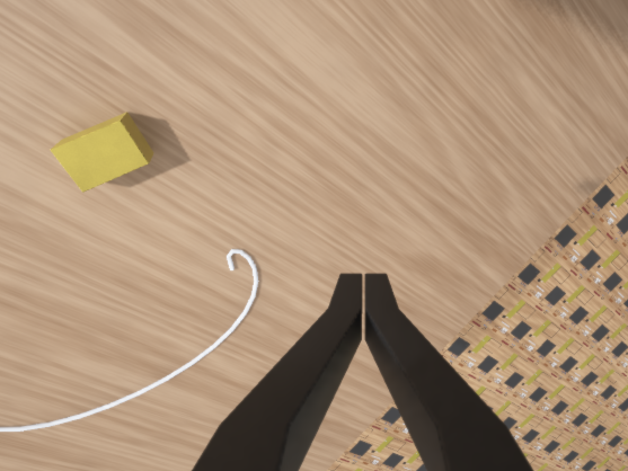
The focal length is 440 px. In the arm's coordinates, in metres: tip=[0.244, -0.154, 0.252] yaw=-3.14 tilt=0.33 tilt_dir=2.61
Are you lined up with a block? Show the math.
Block: at (103, 152)
Where the gripper would land: (281, 113)
Gap right in the picture: about -0.112 m
Gap up in the picture: about -0.011 m
Picture right, in the arm's axes = (cos(yaw), sin(yaw)) = (cos(-3.14), sin(-3.14)) = (-1.000, -0.002)
Picture up, in the arm's axes = (-sin(yaw), cos(yaw)) = (0.002, -1.000)
Move = gap right * picture right + gap up * picture up = -0.112 * (-1.000, -0.002) + (-0.011) * (0.002, -1.000) = (0.112, 0.011) m
New position = tip + move = (0.244, -0.154) + (0.112, 0.011) = (0.356, -0.143) m
Distance to move = sqrt(0.112^2 + 0.011^2) = 0.113 m
Lined up (within 0.02 m)? 0.113 >= 0.02, so no
